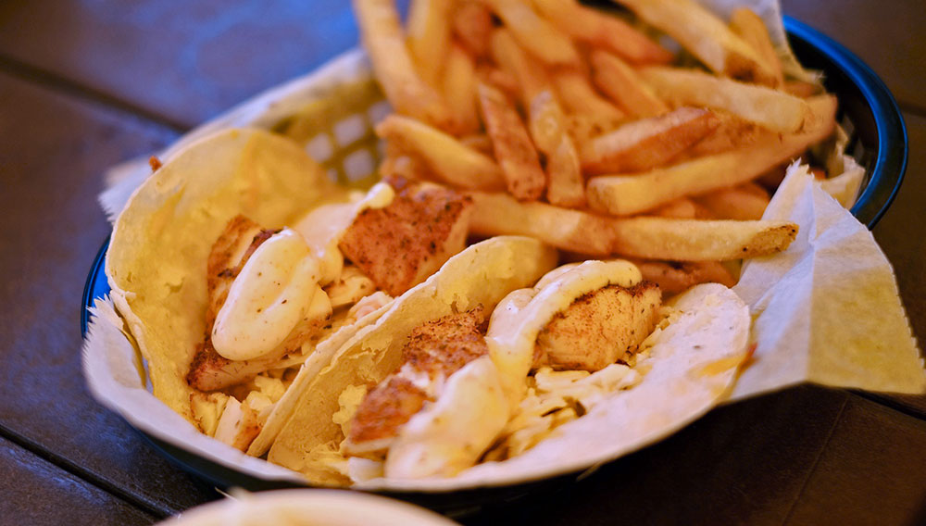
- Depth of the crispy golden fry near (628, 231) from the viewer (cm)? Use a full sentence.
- The distance from the camera to the crispy golden fry near (628, 231) is 29.9 cm.
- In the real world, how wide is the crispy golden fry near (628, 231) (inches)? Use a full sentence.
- The physical width of the crispy golden fry near (628, 231) comes out to 0.5 in.
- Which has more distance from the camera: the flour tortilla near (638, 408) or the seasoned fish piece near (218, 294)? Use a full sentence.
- Measured from the camera, the farther of the seasoned fish piece near (218, 294) and the flour tortilla near (638, 408) is the seasoned fish piece.
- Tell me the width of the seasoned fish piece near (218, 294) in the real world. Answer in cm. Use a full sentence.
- Edge to edge, the seasoned fish piece near (218, 294) spans 3.6 cm.
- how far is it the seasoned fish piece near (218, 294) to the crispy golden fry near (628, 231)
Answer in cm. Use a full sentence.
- The real-world distance between the seasoned fish piece near (218, 294) and the crispy golden fry near (628, 231) is approximately 13.1 cm.
